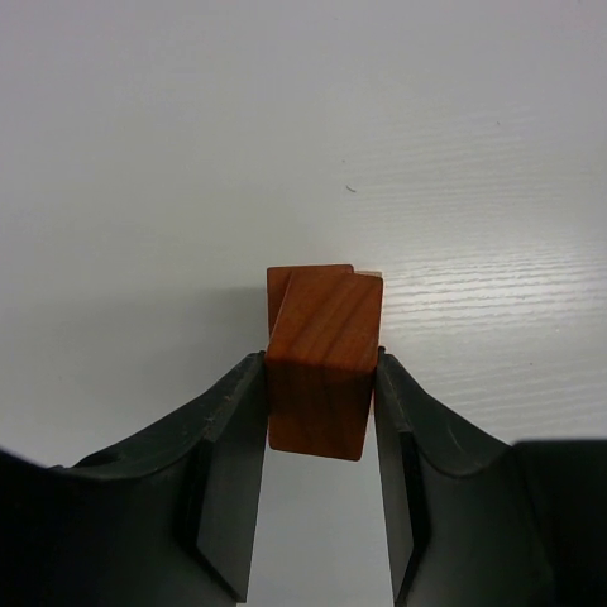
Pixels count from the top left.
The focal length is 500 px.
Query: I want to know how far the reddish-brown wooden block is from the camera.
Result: About 5.3 in from the camera.
